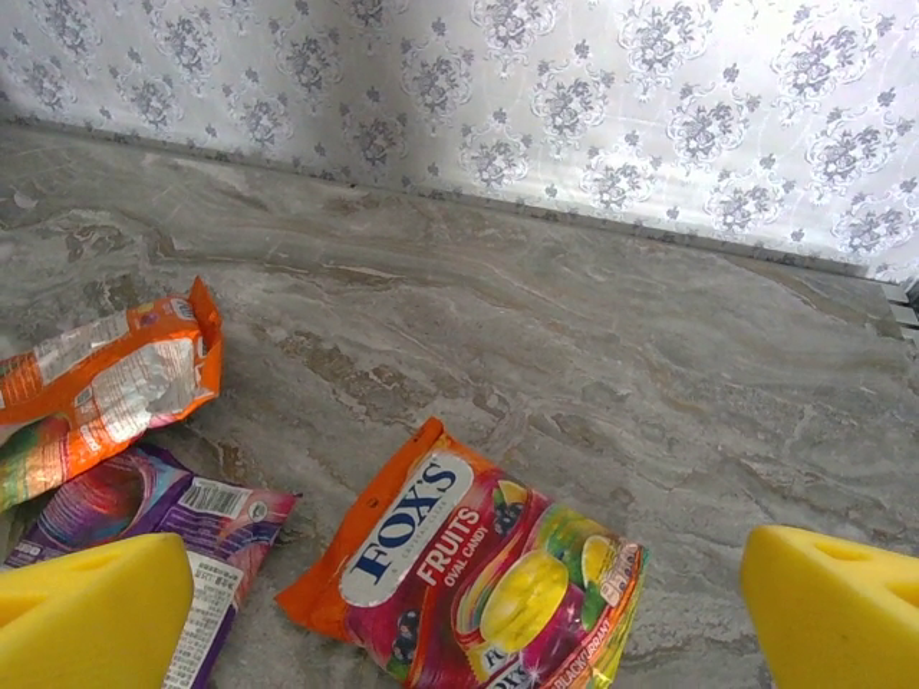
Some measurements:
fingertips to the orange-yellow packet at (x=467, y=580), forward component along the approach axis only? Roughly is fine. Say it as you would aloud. one hundred thirty-two millimetres
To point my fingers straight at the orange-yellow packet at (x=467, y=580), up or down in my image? down
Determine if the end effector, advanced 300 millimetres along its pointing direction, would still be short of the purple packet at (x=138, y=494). no
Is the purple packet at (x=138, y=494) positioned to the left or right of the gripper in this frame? left
